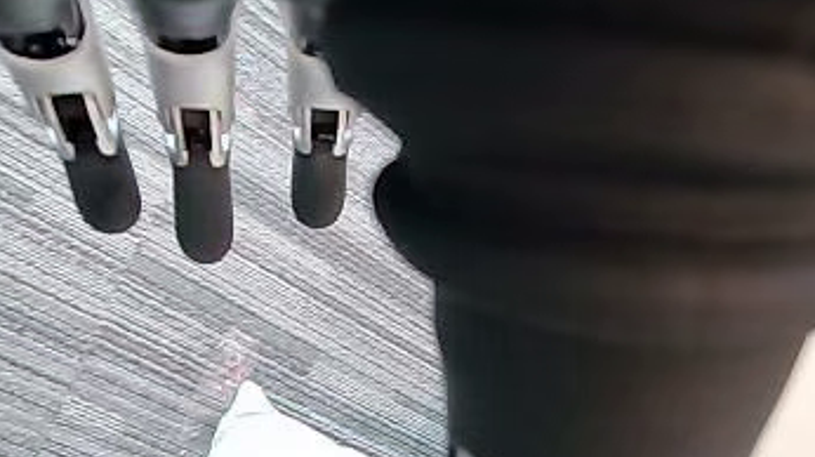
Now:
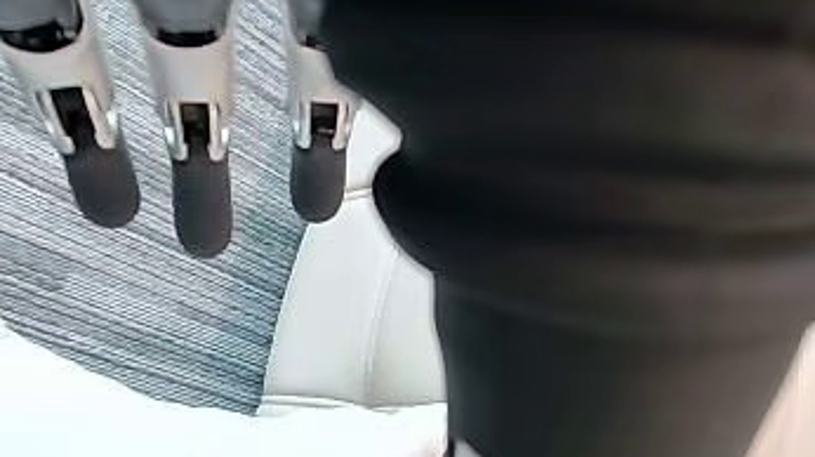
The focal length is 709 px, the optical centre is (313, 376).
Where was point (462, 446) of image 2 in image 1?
on the gripper
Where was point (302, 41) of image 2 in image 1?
on the gripper
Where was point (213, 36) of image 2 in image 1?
on the gripper
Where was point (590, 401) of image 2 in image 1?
on the gripper
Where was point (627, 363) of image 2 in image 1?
on the gripper
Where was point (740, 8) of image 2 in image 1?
on the gripper
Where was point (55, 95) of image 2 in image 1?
on the gripper
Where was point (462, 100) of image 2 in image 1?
on the gripper
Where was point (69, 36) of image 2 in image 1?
on the gripper
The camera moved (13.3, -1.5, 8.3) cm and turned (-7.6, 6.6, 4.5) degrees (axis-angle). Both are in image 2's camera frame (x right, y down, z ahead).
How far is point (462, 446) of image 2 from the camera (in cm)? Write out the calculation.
Match in image 1: it moves with the camera, so can't triangulate
Depth by eye ≈ 7.6 cm
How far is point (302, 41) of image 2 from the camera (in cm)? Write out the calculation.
Match in image 1: it moves with the camera, so can't triangulate
Depth by eye ≈ 12.1 cm
